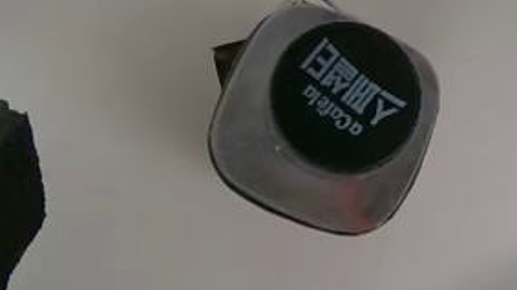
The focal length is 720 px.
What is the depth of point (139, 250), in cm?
31.5
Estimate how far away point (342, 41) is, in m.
0.18
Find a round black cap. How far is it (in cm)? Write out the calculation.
Location: (346, 93)
Opposite edges: (345, 22), (345, 172)
Apparent size = 172 - 22 = 150 px
Physical size: about 3.7 cm
Depth = focal length * physical size / apparent size = 720 * 3.7 / 150 = 17.8 cm
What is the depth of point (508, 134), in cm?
34.6
